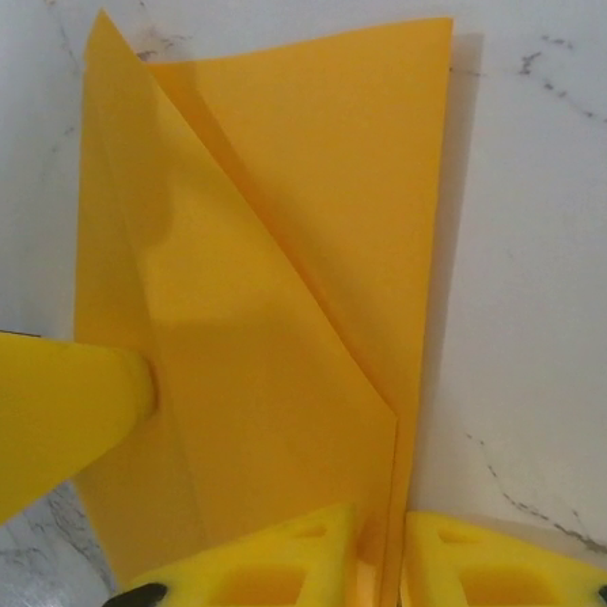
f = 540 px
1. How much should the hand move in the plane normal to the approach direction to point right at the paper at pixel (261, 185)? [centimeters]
left: 2.4 / up: 5.4
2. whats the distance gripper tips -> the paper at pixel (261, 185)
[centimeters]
6.7
